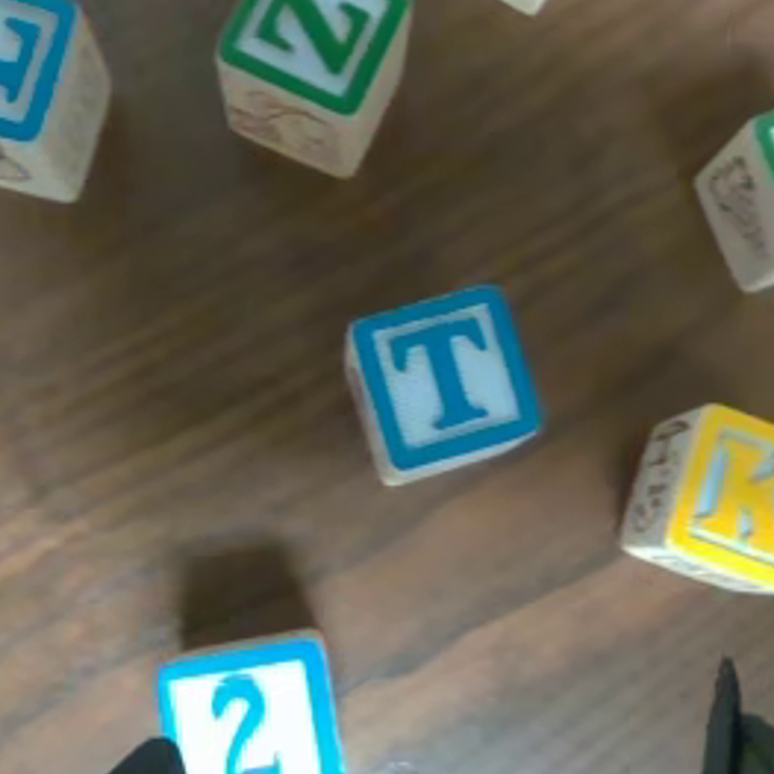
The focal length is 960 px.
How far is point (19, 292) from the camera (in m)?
0.201
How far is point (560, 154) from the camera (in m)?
0.218
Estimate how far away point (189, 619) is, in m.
0.198
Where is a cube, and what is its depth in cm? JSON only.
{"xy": [740, 484], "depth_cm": 18.2}
